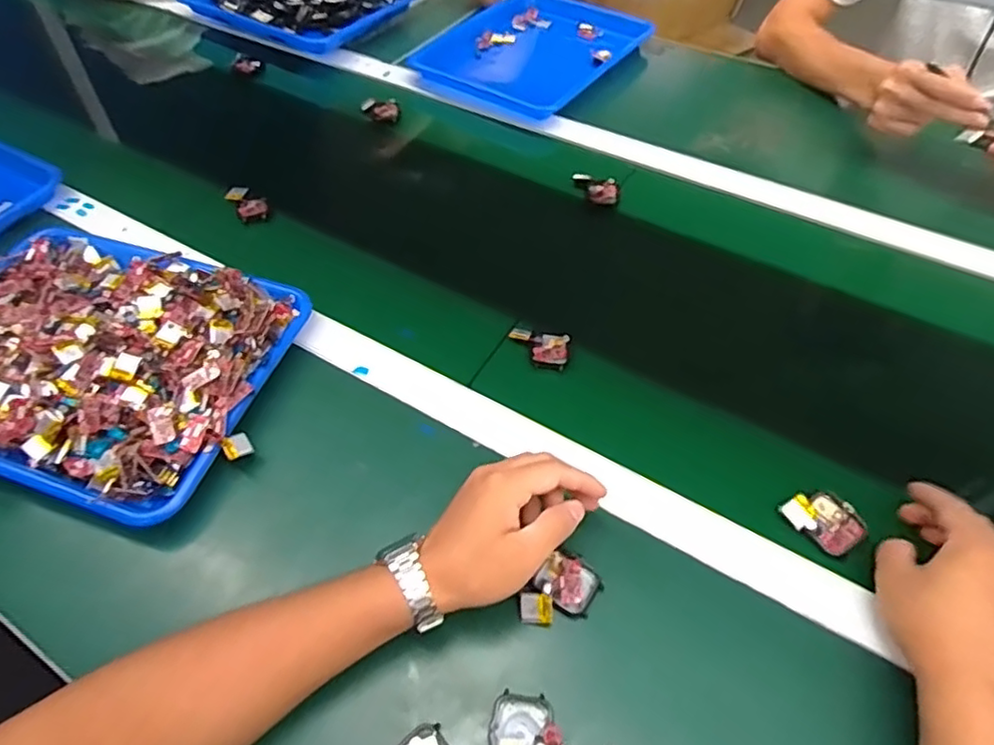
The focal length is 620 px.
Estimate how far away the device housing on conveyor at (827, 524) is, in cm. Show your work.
Endpoints: (794, 494), (857, 544)
Actual size ≈ 6.0 cm
Size in the image = √((857 − 794)² + (544 − 494)²) = 80 px
Depth = focal length × actual size / size in the image = 620 × 6.0 / 80 = 46.5 cm
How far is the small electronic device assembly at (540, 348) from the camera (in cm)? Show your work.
Endpoints: (507, 337), (569, 347)
Actual size ≈ 5.9 cm
Size in the image = √((569 − 507)² + (347 − 337)²) = 63 px
Depth = focal length × actual size / size in the image = 620 × 5.9 / 63 = 58.1 cm
